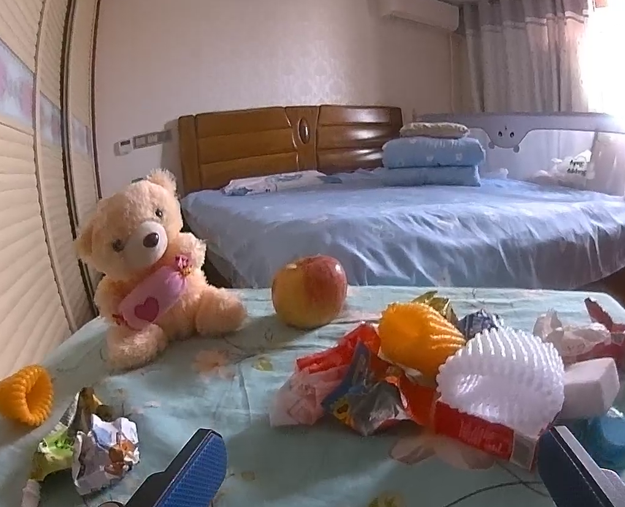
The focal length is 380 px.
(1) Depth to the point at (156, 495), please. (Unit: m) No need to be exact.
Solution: About 0.07 m.
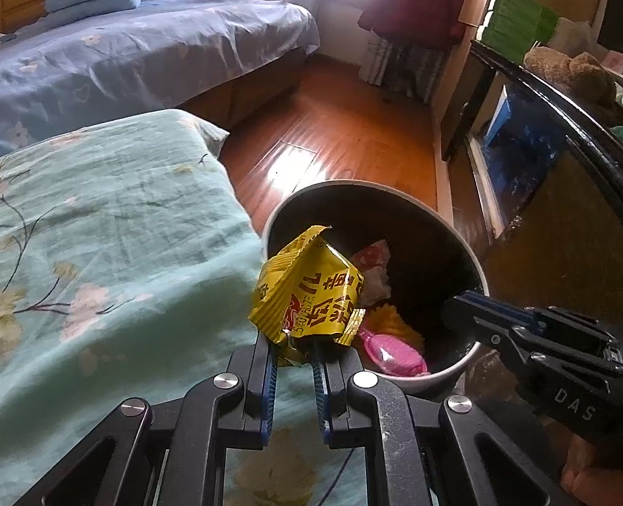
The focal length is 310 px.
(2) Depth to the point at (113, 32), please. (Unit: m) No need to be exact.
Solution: About 0.41 m.
